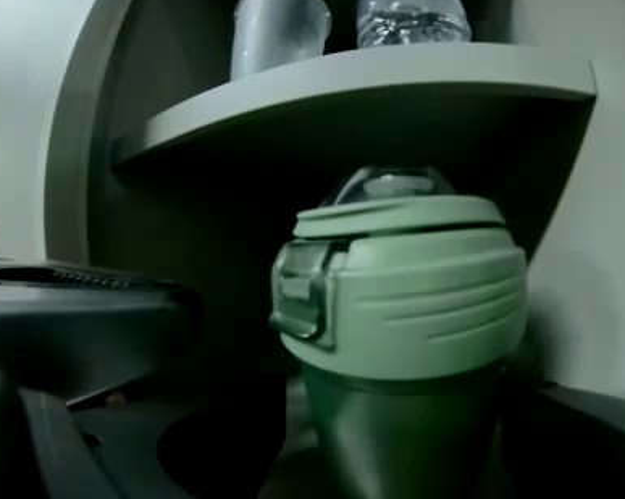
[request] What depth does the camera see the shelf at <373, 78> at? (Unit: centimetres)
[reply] 8.7
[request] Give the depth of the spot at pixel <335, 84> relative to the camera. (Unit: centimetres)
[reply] 9.4
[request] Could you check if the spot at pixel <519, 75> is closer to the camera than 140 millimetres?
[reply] Yes
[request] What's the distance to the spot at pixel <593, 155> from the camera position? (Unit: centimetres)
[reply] 5.7
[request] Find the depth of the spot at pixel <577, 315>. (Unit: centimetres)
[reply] 6.8
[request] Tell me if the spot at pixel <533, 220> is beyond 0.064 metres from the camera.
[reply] Yes
